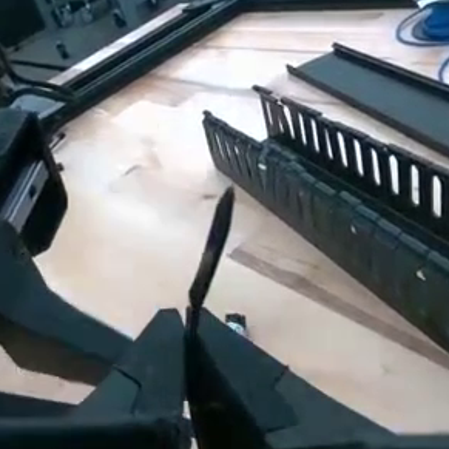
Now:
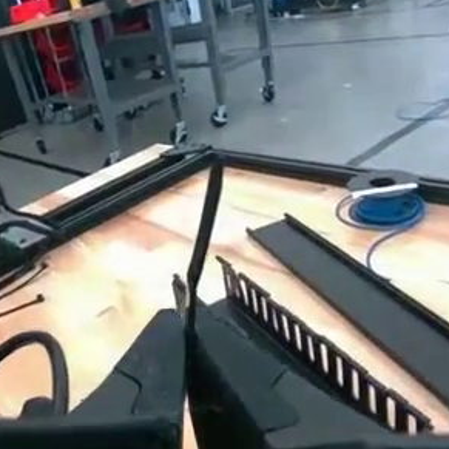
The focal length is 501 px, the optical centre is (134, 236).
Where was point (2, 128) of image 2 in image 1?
[20, 37]
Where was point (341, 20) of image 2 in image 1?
out of view
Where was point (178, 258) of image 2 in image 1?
[209, 105]
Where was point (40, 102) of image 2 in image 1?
[56, 2]
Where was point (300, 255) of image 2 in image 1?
[354, 83]
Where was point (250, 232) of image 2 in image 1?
[292, 69]
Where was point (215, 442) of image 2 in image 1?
on the gripper
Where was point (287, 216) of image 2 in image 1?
[336, 46]
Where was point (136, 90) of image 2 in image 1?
out of view
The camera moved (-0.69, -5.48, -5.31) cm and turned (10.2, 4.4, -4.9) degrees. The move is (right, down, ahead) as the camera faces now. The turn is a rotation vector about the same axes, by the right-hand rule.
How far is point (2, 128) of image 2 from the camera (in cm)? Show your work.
In image 1: (20, 37)
Lens distortion: small
Corrected for the turn = (20, 37) rotated by (-10.2, -4.4, 4.9) degrees = (-1, 122)
Parallax in y = 122 - 128 = -6 px, too small to triangulate
Depth by eye ≈ 434.0 cm
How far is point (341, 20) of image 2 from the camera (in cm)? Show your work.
In image 1: out of view, so can't triangulate
Depth by eye ≈ 504.2 cm
